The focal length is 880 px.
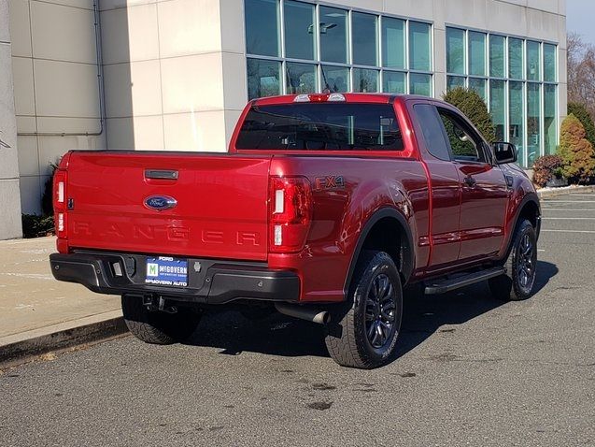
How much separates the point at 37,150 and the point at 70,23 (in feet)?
9.65

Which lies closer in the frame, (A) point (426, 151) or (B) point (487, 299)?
(A) point (426, 151)

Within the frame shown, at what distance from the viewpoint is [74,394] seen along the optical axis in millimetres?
5759

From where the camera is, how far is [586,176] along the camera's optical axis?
98.2ft

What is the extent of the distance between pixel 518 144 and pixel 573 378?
23434mm

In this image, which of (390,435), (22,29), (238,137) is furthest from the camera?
(22,29)

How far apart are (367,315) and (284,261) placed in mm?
1096

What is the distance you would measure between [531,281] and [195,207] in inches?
186

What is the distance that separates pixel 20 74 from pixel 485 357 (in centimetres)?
1298

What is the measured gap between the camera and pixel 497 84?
27.3 meters

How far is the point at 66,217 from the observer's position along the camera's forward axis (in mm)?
6282

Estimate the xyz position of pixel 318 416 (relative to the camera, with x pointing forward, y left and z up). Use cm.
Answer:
(518, -12, -113)

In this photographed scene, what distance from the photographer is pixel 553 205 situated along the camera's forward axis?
2272cm

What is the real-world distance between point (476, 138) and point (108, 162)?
3.83 meters

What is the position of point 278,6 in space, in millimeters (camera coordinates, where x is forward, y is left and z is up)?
(18766, 398, 4621)

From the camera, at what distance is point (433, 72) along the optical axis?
24076mm

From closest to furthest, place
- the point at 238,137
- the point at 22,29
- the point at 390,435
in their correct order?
the point at 390,435 < the point at 238,137 < the point at 22,29

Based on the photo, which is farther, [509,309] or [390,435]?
[509,309]

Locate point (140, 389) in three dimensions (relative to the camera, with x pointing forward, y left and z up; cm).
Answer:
(582, 103, -109)

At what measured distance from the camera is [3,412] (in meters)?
5.37

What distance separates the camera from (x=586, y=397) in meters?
5.48

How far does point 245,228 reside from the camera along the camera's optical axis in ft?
18.3

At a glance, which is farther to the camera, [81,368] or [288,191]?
[81,368]
